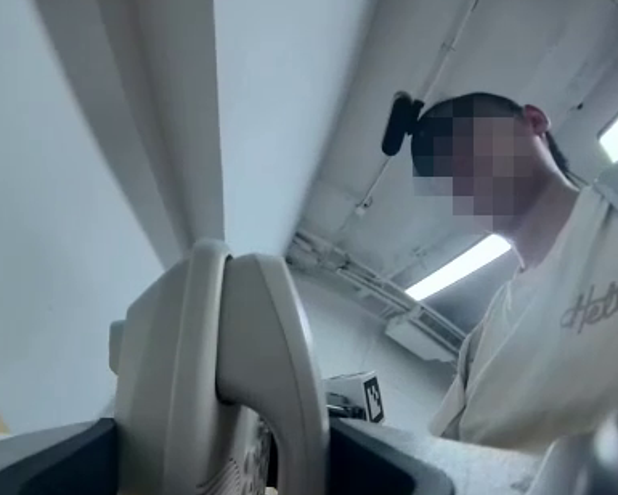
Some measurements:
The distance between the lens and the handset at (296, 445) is 5.4 cm.
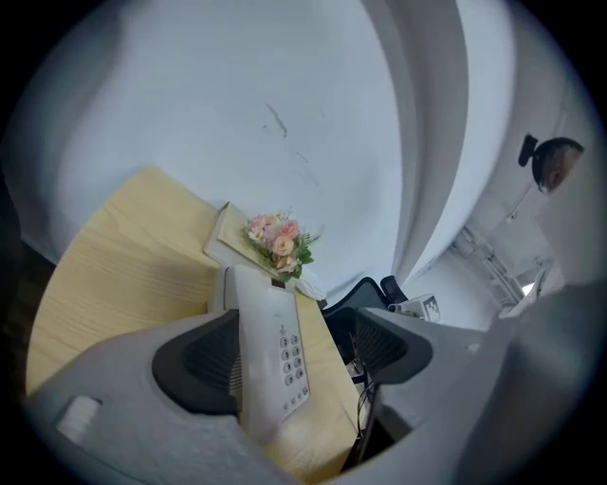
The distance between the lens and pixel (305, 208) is 45.2 cm.
